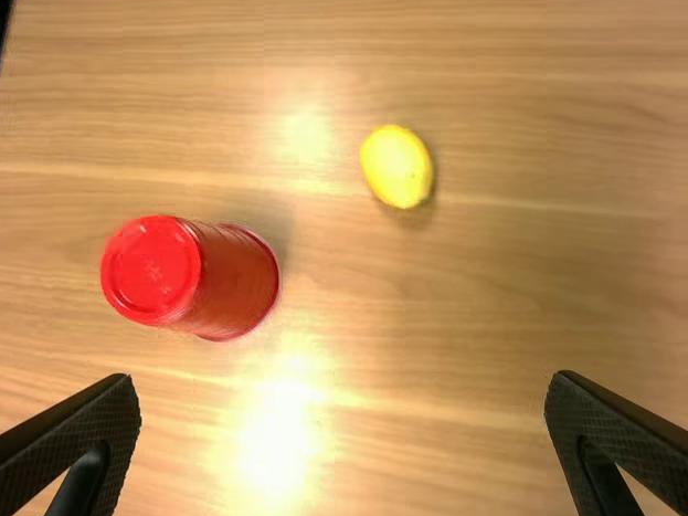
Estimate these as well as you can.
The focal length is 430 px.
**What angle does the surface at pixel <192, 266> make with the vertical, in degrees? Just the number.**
87

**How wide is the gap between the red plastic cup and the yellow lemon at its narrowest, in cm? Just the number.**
9

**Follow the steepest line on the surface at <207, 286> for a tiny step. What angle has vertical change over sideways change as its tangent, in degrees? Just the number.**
79

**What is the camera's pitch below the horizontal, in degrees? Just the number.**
81

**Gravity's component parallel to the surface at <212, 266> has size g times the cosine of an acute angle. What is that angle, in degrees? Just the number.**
10

